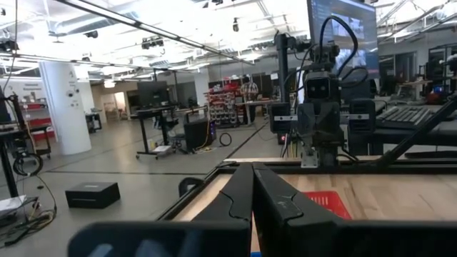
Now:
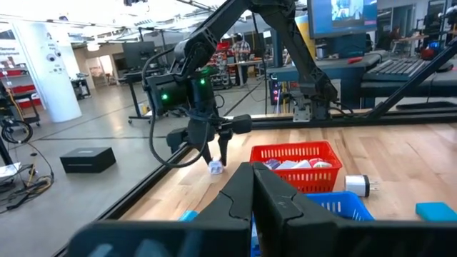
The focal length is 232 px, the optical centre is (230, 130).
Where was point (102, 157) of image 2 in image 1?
[107, 192]
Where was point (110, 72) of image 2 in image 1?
[122, 108]
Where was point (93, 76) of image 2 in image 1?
[107, 110]
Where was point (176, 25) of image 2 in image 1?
[188, 66]
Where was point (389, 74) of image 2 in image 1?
[395, 122]
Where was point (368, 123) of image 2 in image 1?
[378, 172]
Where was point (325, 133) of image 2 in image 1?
[334, 180]
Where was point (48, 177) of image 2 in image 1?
[50, 211]
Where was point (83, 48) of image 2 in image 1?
[100, 85]
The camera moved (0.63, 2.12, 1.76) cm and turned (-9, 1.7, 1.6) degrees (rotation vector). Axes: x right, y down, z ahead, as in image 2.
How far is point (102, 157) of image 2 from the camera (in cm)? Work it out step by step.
In image 1: (107, 192)
Lens distortion: small
With the camera's turn undone = (107, 192) rotated by (9, -1.7, -1.6) degrees = (103, 158)
Disparity in x = 103 - 102 = 1 px, too small to triangulate
Estimated depth ≈ 264.7 cm
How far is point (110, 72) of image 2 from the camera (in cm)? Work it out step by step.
In image 1: (122, 108)
Lens distortion: small
With the camera's turn undone = (122, 108) rotated by (9, -1.7, -1.6) degrees = (109, 73)
Disparity in x = 109 - 110 = -1 px, too small to triangulate
Estimated depth ≈ 521.8 cm
